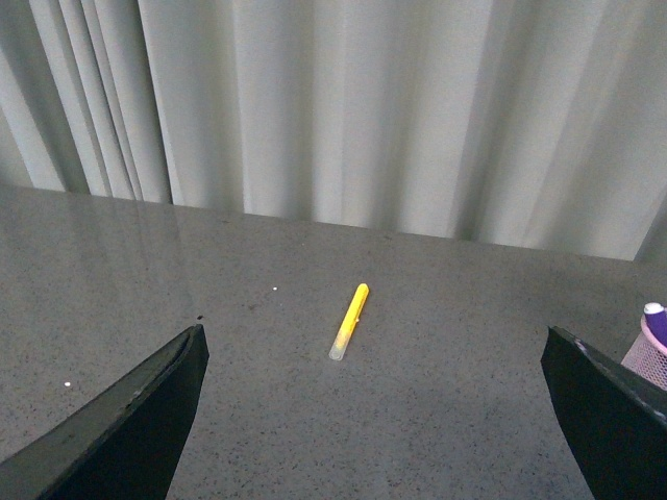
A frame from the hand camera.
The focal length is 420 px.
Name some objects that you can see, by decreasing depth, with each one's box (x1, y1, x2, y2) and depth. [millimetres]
- white curtain: [0, 0, 667, 260]; 589 mm
- yellow marker: [329, 283, 369, 360]; 458 mm
- purple bottle: [644, 303, 667, 347]; 376 mm

